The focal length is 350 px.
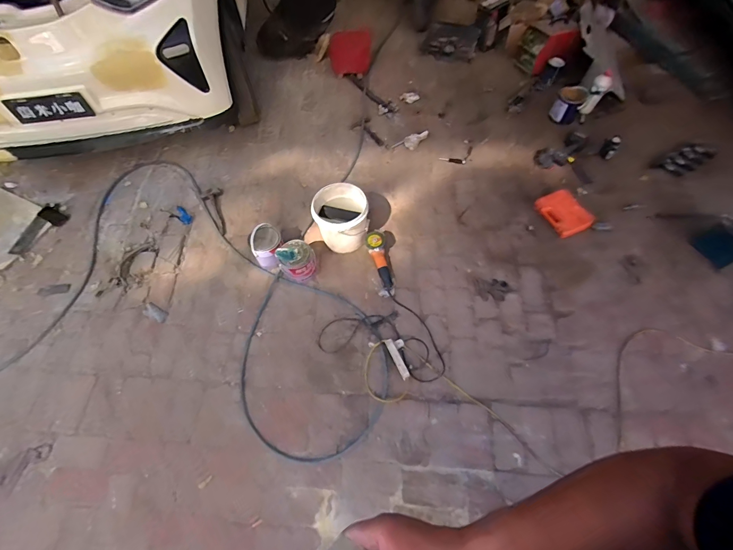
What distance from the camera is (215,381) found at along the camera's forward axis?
1.453 meters

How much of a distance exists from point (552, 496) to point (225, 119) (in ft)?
7.117

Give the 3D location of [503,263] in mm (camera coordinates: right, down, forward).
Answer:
(657, -55, 1671)

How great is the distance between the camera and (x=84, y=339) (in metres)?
1.574

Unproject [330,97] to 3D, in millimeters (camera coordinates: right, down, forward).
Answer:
(-233, -1133, 2233)

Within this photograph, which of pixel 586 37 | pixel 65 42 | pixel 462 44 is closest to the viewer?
pixel 65 42

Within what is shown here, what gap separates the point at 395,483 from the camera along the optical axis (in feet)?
4.236

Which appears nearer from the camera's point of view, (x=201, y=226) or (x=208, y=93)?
(x=208, y=93)

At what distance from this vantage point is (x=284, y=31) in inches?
91.15

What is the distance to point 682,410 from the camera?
4.382 ft

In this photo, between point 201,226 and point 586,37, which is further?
point 586,37

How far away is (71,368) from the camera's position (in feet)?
4.996

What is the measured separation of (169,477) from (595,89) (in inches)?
112.98

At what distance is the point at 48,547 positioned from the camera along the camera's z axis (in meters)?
1.227

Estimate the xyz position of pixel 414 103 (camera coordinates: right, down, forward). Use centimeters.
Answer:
(30.2, -108.7, 221.5)

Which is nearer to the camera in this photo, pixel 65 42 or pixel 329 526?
pixel 329 526

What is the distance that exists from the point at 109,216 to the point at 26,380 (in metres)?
0.883

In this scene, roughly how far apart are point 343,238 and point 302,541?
116.6 cm

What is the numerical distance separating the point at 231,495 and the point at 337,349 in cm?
65.2

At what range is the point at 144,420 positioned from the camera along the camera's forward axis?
141.6 cm

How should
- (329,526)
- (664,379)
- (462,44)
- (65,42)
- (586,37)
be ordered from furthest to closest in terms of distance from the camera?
(462,44)
(586,37)
(65,42)
(664,379)
(329,526)

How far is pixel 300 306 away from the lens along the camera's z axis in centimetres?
160.8

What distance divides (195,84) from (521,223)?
1.717 metres
